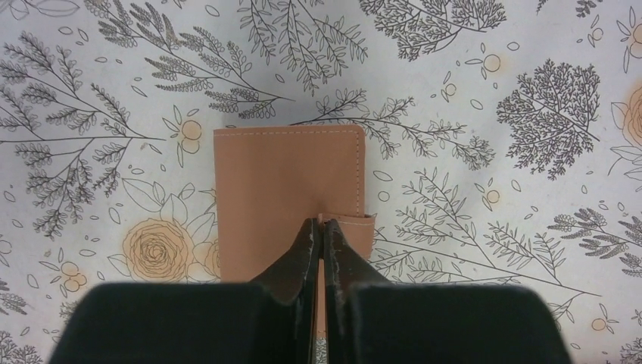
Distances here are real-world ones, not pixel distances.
d(the spot at (210, 73), the spot at (521, 247)) ... 19.9 centimetres
depth to the spot at (60, 225) ... 18.1 centimetres
the spot at (102, 259) observed depth ... 18.4 centimetres
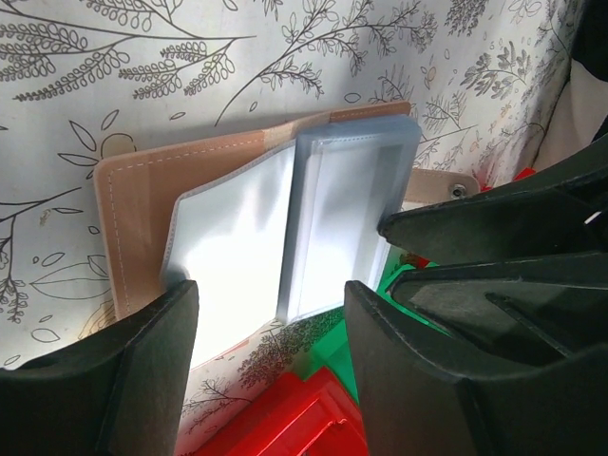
d(the spot at (290, 100), the spot at (96, 251)) ... 8.8 centimetres
depth to the spot at (290, 100) ... 15.6 centimetres
the spot at (313, 138) observed depth ... 15.5 centimetres
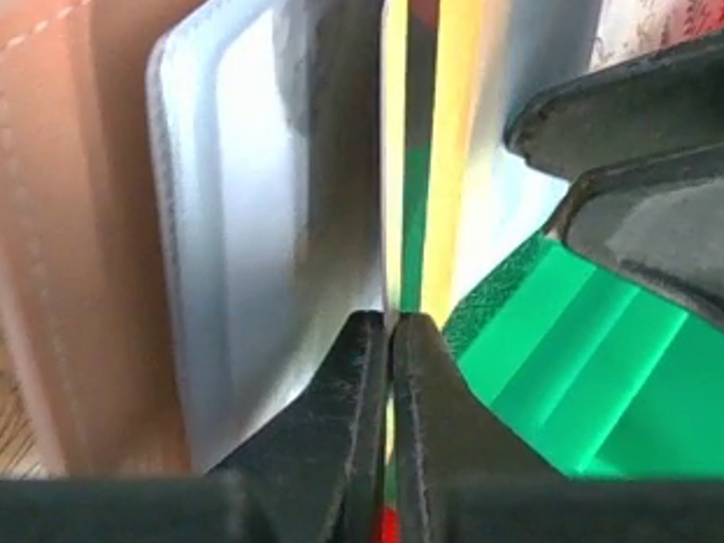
d(the spot at (364, 82), the spot at (219, 89)) ... 4.1 centimetres
depth to the spot at (289, 341) ... 13.1 centimetres
the spot at (345, 334) observed depth ... 13.2 centimetres
